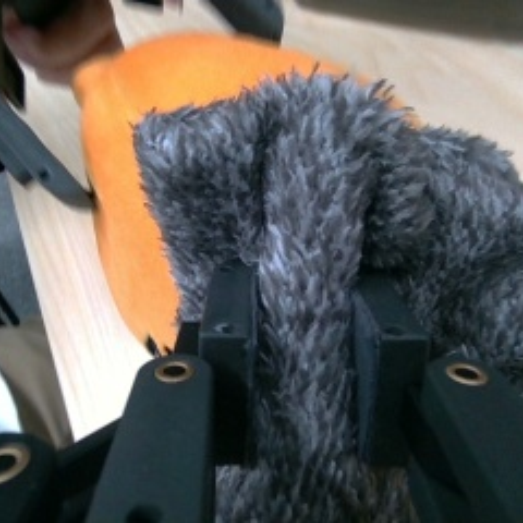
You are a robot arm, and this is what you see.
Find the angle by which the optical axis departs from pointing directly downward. 39 degrees.
